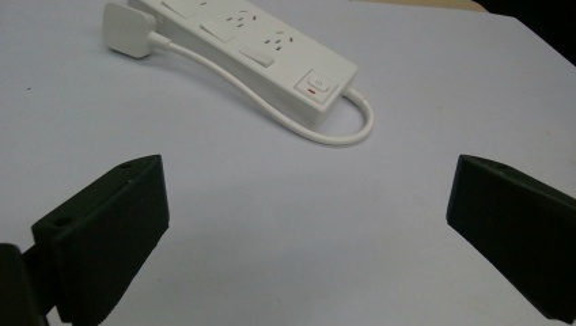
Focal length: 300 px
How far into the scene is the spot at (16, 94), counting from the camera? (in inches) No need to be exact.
8 in.
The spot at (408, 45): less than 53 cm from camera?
Yep.
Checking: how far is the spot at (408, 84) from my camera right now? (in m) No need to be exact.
It's about 0.34 m away.
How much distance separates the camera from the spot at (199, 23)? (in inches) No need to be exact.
Around 10 in.
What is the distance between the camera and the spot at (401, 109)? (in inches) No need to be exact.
12 in, roughly.
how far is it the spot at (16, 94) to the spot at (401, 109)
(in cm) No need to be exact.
About 32 cm.
